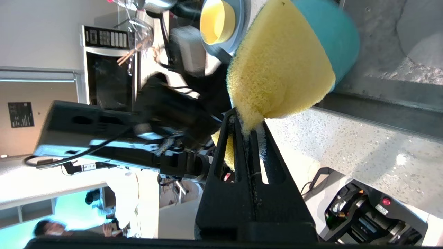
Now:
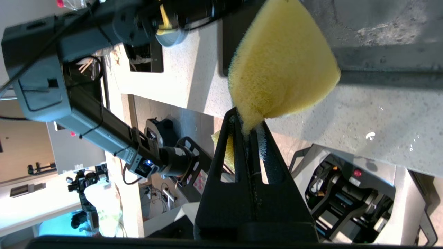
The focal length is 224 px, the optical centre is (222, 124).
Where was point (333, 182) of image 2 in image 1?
[357, 205]
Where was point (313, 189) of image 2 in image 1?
[334, 209]
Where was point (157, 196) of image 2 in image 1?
[169, 186]
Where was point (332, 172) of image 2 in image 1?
[357, 195]
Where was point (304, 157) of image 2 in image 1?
[329, 175]
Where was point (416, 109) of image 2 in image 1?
out of view
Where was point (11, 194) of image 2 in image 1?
[37, 164]
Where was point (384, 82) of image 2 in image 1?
out of view
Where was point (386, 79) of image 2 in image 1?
out of view
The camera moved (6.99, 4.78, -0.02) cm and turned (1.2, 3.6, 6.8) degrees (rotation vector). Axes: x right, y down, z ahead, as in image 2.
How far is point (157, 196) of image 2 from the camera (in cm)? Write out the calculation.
Match in image 1: (169, 186)
Lens distortion: small
Without the rotation = (169, 186) rotated by (-1.2, -3.6, -6.8) degrees = (162, 199)
Disparity in x = 162 - 157 = 5 px, too small to triangulate
Depth by eye ≈ 334.0 cm
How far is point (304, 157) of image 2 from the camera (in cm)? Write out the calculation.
Match in image 1: (329, 175)
Lens distortion: small
Without the rotation = (329, 175) rotated by (-1.2, -3.6, -6.8) degrees = (318, 167)
Disparity in x = 318 - 304 = 14 px
Pixels from centre = 318 - 222 = 96 px
Depth = (focal length * move right - pixels from centre * move ahead) / disparity = (224 * 6.99 - 96 * (-0.02)) / 14 = (1565.76 - (-1.92)) / 14 = 1567.68 / 14 = 112.0 cm
